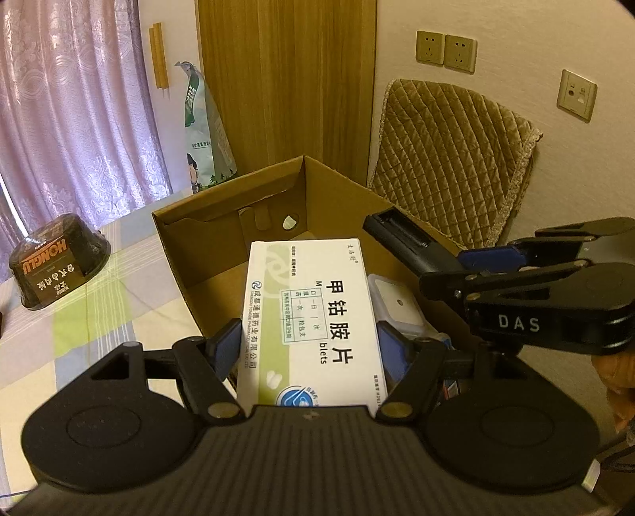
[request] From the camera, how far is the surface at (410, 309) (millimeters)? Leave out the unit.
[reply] 267
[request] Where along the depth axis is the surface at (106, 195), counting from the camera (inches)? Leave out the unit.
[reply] 45.4
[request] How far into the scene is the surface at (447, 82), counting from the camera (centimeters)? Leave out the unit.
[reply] 58.5
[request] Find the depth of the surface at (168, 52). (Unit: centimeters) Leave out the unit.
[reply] 61.2
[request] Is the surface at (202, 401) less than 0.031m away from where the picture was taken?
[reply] no
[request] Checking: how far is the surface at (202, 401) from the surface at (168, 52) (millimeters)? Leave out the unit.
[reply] 889
